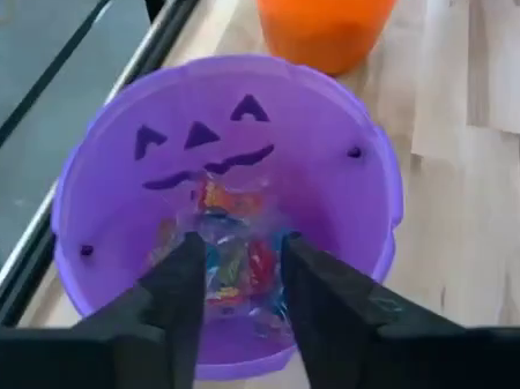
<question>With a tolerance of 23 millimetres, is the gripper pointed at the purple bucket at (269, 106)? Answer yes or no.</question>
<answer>No.</answer>
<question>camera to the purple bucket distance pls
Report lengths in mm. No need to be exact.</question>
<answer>From the viewpoint of this photo, the purple bucket is 253 millimetres away.</answer>
